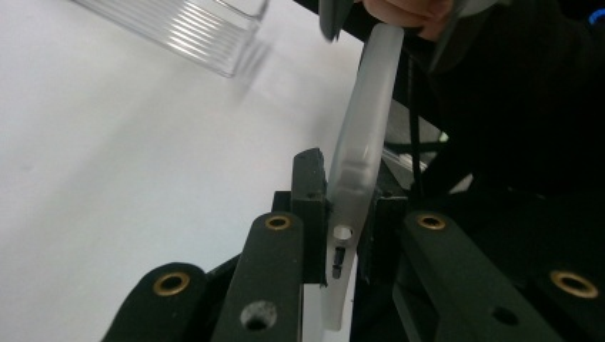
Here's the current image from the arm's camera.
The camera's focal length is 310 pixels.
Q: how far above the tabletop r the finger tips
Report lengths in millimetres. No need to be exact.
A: 143
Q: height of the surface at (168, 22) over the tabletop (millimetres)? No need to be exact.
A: 0
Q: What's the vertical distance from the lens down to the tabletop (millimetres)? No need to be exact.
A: 222
